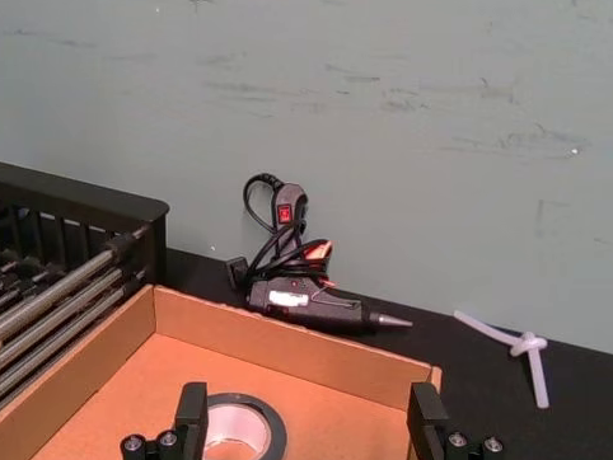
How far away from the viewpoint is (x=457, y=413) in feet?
1.044

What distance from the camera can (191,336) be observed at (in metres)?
0.347

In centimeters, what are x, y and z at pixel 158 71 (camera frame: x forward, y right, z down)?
(40.4, -12.0, -12.8)

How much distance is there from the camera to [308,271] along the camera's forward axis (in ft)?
1.229

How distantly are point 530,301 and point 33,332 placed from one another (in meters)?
0.341

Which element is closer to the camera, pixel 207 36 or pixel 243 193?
pixel 207 36

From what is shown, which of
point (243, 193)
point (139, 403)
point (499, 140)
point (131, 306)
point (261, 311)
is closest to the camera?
point (139, 403)

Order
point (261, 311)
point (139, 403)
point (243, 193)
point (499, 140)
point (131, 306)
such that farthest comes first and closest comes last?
point (243, 193) → point (261, 311) → point (499, 140) → point (131, 306) → point (139, 403)

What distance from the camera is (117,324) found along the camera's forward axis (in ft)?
1.015

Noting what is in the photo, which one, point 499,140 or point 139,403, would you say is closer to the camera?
point 139,403

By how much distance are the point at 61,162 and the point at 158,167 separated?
0.111 m

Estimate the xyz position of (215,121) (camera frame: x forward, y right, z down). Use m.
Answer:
(0.406, -0.074, -0.088)

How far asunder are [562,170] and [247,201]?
0.772 feet

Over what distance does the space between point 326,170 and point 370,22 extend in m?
0.111

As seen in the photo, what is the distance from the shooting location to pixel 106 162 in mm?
458

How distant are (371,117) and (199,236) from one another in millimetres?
195

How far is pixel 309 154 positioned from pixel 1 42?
30.1 cm

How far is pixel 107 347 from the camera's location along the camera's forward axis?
0.303 metres

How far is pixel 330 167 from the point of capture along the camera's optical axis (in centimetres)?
39.1

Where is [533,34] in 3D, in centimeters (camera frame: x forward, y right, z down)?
(31.4, 13.9, -12.0)

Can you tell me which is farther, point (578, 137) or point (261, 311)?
point (261, 311)

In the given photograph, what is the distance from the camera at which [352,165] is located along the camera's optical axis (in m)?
0.384

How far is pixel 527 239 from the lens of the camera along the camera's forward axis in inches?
14.45
